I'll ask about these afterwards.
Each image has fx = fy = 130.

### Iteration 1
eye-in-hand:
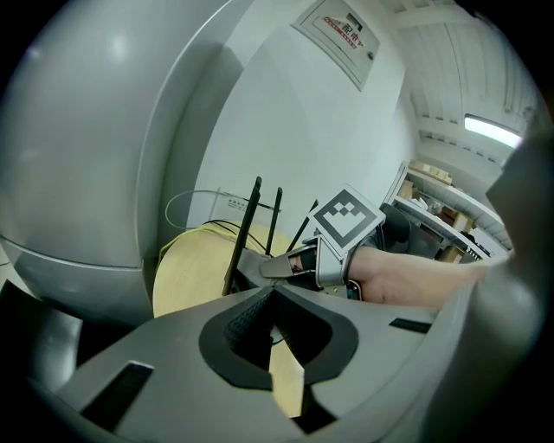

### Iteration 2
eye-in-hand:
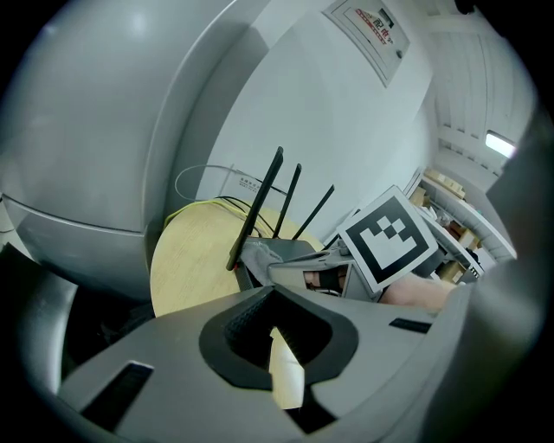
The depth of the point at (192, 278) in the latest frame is 17.9 cm.
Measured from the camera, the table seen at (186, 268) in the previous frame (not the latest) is 23.7 cm away.
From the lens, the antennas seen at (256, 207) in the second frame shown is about 17.1 cm away.
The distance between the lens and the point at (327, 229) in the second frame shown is 90.0 cm.
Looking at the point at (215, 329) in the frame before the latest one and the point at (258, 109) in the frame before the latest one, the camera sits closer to the point at (215, 329) in the frame before the latest one.
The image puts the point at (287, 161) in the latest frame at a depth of 53.2 cm.
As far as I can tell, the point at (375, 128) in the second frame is 53.4 cm from the camera.
